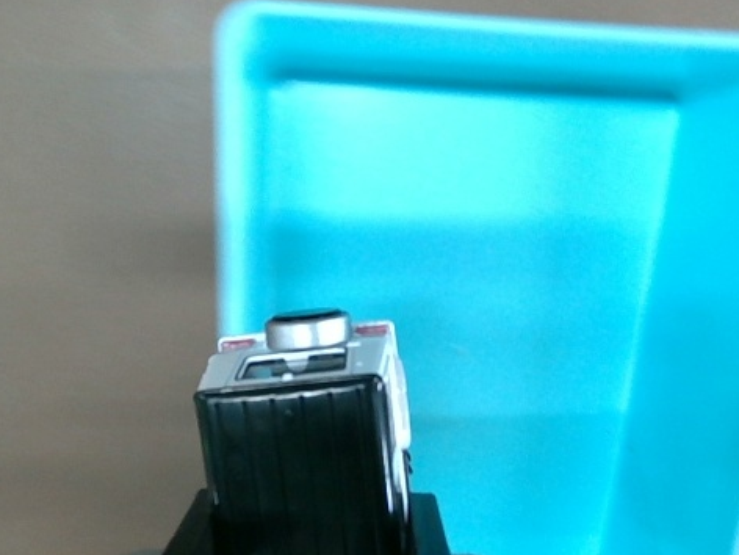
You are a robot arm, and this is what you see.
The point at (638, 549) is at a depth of 35.6 centimeters.
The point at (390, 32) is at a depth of 22.8 centimeters.
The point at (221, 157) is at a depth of 32.0 centimeters.
